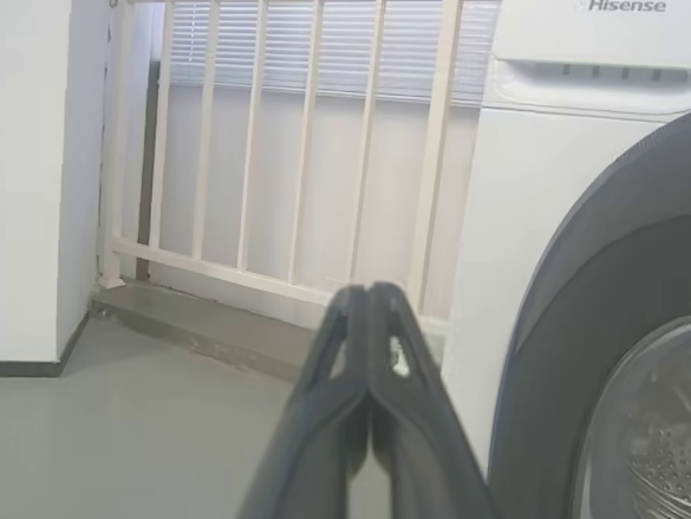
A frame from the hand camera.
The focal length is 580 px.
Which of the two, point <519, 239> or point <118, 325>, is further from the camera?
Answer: Point <118, 325>.
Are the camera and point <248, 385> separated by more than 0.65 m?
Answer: Yes.
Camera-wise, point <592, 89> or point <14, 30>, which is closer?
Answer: Point <592, 89>.
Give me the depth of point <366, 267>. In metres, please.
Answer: 1.35 m.
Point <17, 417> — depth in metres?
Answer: 1.23 m.
